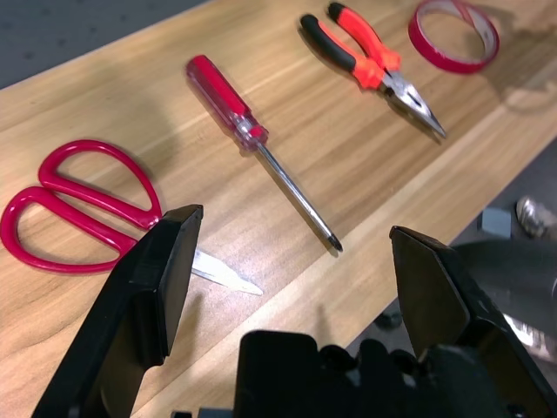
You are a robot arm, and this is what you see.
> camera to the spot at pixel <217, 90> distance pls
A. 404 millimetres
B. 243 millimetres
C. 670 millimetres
B
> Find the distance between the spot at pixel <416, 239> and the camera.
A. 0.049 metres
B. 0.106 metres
B
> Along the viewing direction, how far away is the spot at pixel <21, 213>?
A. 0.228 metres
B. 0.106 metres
A
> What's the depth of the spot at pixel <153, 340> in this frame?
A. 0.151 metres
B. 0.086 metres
B
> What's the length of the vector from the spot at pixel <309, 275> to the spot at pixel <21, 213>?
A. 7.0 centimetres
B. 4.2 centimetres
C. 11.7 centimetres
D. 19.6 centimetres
D
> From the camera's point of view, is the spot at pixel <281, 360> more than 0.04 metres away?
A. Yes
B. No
A
